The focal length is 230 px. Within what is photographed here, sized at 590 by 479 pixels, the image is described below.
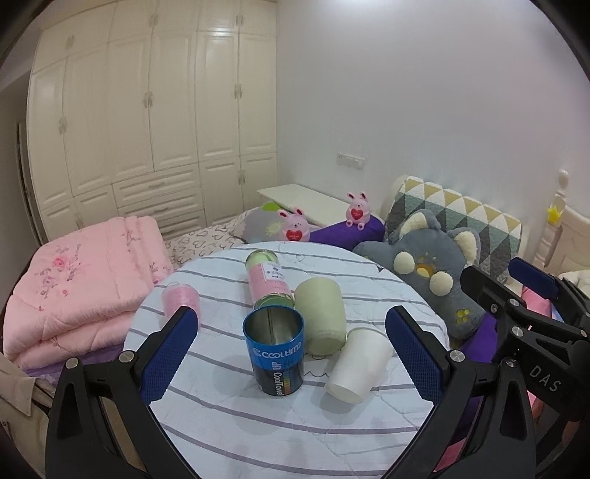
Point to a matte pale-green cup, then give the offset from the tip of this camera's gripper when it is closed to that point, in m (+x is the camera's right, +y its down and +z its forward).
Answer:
(321,313), offset (0.043, 0.064, 0.174)

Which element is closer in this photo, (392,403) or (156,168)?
(392,403)

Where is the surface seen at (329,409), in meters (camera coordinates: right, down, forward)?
(0.049, 0.210, 0.228)

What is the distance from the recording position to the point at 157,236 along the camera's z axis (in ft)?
3.81

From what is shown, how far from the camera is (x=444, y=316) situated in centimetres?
65.9

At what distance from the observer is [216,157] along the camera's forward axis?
1852 mm

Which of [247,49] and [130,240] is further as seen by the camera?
[247,49]

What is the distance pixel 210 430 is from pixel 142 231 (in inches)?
49.40

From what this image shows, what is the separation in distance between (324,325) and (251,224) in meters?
1.19

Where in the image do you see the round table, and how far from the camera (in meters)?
(258, 424), 0.209 meters

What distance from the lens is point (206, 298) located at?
0.41m

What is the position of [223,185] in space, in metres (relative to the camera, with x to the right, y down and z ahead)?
(-0.621, -0.527, 2.004)

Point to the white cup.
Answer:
(360, 365)

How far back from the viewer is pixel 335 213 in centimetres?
144.9

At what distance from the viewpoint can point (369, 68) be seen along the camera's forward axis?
1.04 metres

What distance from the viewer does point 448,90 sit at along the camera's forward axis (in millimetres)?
723

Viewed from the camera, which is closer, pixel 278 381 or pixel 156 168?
pixel 278 381

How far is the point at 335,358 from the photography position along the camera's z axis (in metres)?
0.30

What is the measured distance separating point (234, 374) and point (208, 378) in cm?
3.8

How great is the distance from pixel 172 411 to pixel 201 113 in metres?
2.00
